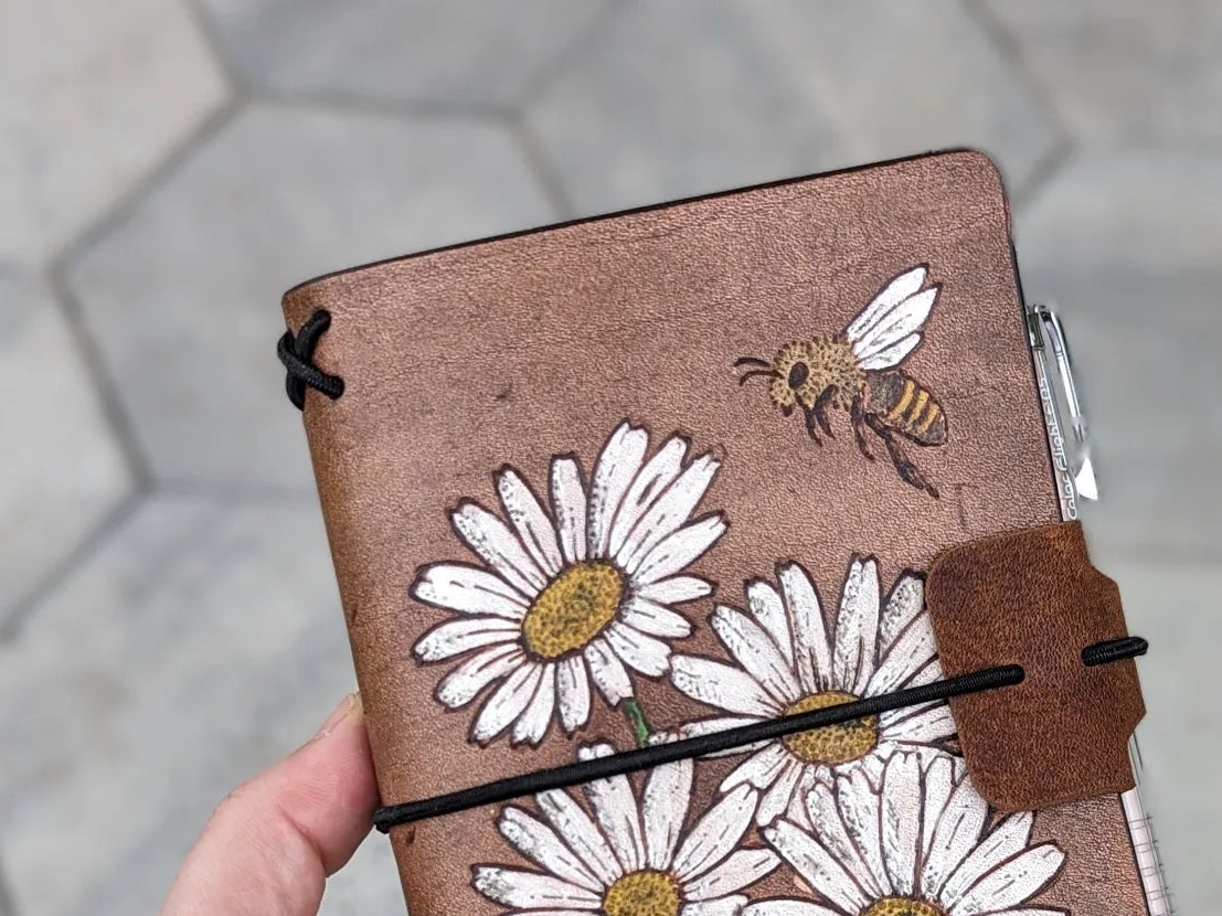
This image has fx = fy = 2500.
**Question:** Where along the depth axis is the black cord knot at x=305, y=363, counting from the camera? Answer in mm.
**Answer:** Approx. 355 millimetres

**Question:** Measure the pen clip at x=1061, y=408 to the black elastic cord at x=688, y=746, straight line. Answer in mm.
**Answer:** Approx. 83 millimetres

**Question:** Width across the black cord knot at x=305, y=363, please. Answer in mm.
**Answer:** Approx. 8 millimetres

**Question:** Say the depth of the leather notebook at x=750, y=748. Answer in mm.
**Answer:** Approx. 355 millimetres

